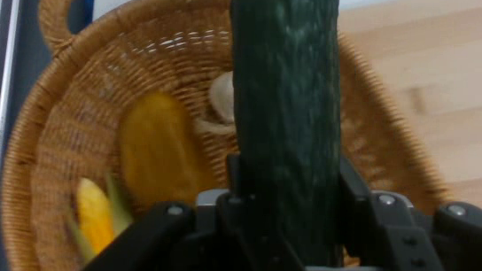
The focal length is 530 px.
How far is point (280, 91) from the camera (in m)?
0.14
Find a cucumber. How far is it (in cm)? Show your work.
Location: (287, 71)
Endpoints: (234, 71), (339, 70)
Span in pixels = sqrt((339 - 234)^2 + (71 - 70)^2) = 105 px
Physical span ≈ 3.0 cm
Depth = focal length * physical span / span in pixels = 530 * 3.0 / 105 = 15.1 cm
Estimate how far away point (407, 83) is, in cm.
39.3
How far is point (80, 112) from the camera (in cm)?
40.8
